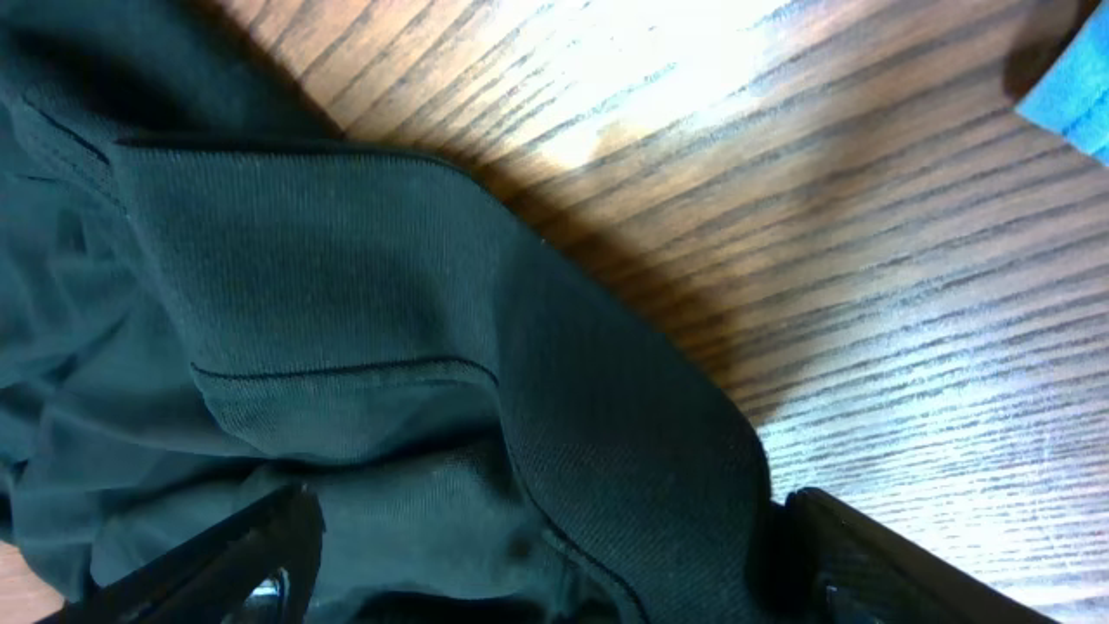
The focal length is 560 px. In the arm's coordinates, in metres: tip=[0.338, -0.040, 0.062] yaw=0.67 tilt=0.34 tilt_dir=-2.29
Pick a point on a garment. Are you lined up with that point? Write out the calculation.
Garment: at (295, 318)
Going straight down, the gripper lands at: (637, 322)
Gap right in the picture ≈ -0.084 m
Gap up in the picture ≈ 0.004 m
Picture right, in the arm's axes = (cos(yaw), sin(yaw)) = (cos(0.67), sin(0.67)) = (0.784, 0.621)
Picture up, in the arm's axes = (-sin(yaw), cos(yaw)) = (-0.621, 0.784)
Move = gap right · picture right + gap up · picture up = -0.084 · (0.784, 0.621) + 0.004 · (-0.621, 0.784) = (-0.068, -0.049) m
Goal = tip + move = (0.338, -0.040) + (-0.068, -0.049) = (0.270, -0.089) m
Distance to move = √((-0.068)² + (-0.049)²) = 0.084 m
Lined up (within 0.02 m)? 0.084 ≥ 0.02, so no
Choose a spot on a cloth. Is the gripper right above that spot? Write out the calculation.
Cloth: at (1064, 104)
Going straight down, the gripper lands at: (637, 322)
Gap right in the picture ≈ 0.073 m
Gap up in the picture ≈ 0.060 m
Picture right, in the arm's axes = (cos(yaw), sin(yaw)) = (cos(0.67), sin(0.67)) = (0.784, 0.621)
Picture up, in the arm's axes = (-sin(yaw), cos(yaw)) = (-0.621, 0.784)
Move = gap right · picture right + gap up · picture up = 0.073 · (0.784, 0.621) + 0.060 · (-0.621, 0.784) = (0.020, 0.092) m
Goal = tip + move = (0.338, -0.040) + (0.020, 0.092) = (0.358, 0.052) m
Distance to move = √(0.020² + 0.092²) = 0.094 m
Lined up (within 0.02 m)? 0.094 ≥ 0.02, so no
